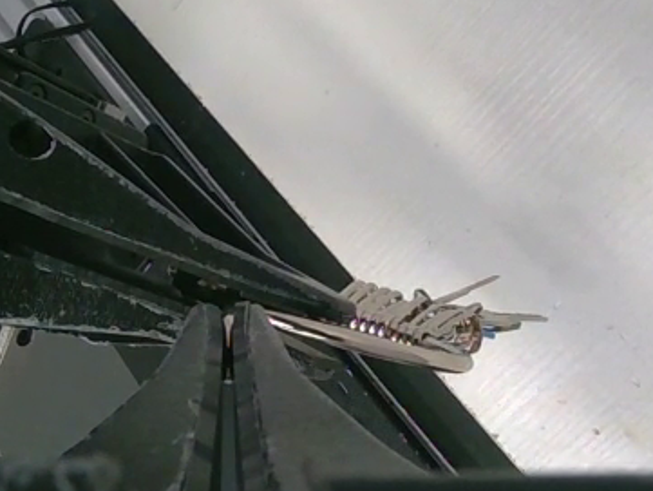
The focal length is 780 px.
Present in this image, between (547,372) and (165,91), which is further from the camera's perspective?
(165,91)

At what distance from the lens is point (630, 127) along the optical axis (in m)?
0.366

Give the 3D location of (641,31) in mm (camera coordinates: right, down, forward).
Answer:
(139, -96, 363)

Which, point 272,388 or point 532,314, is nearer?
point 272,388

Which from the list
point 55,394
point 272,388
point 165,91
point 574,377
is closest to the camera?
point 272,388

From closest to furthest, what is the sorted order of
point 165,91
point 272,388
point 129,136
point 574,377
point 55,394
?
point 272,388 < point 129,136 < point 574,377 < point 165,91 < point 55,394

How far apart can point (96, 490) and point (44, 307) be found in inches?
5.49

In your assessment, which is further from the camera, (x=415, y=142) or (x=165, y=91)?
(x=165, y=91)

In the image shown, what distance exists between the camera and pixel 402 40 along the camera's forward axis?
41.6cm

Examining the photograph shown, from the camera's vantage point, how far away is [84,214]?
16.1 centimetres

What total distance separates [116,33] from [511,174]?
11.12 inches

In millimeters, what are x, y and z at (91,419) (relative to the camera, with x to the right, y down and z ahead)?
(-166, 122, 534)

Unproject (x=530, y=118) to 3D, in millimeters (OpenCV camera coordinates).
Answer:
(96, -61, 386)

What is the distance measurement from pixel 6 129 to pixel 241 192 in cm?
31.8

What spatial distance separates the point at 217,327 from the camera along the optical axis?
0.128 m

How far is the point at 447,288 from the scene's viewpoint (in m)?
0.408

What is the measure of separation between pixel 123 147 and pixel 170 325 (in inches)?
2.34

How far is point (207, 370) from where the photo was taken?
10.6cm

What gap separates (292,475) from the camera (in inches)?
2.84

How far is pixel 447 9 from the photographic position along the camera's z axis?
0.404 m

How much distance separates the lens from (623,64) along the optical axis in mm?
366

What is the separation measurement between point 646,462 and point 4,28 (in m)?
0.505

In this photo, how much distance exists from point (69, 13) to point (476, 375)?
1.196 ft
